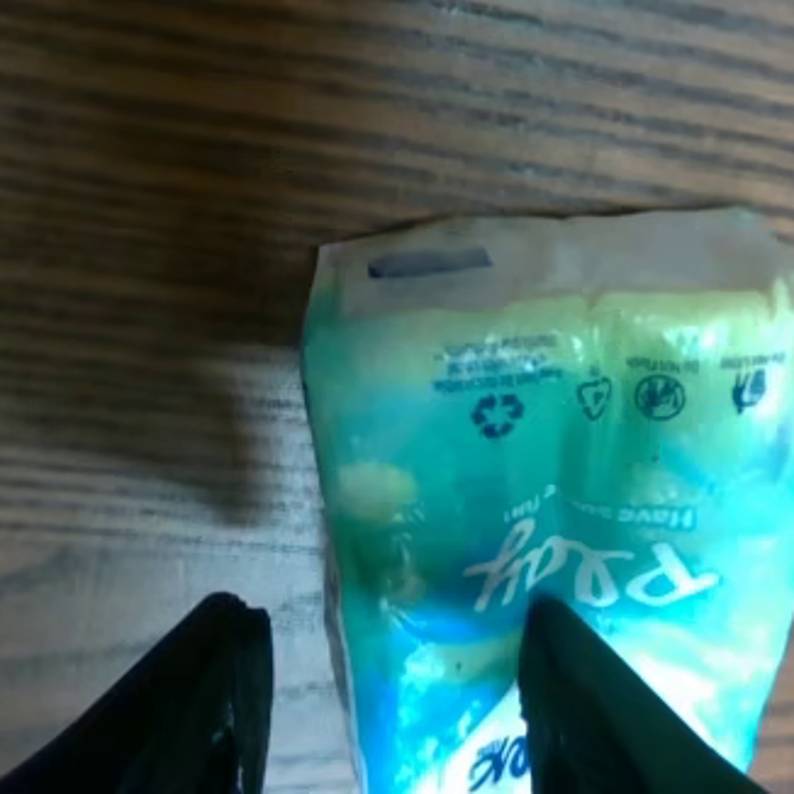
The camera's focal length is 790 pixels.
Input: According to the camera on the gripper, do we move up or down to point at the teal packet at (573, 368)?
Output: up
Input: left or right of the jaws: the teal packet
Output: right
